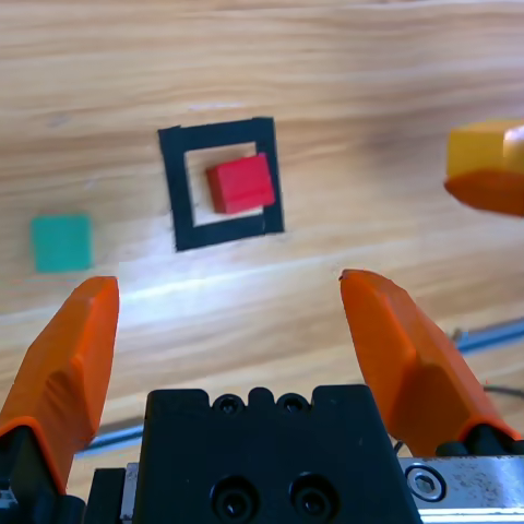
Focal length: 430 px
### If this image were mirrored left-to-right, would the red cube at (241, 182) then be to the right or left of the yellow cube at (496, 144)?
right

### Suppose the frame gets spun around a half turn. Would the yellow cube at (496, 144) then be to the right or left of the red cube at (241, 182)?
left

### Suppose another picture is butted against this photo's right edge. Is the green cube at (61, 246) nearer that shared border than the opposite edge?
no

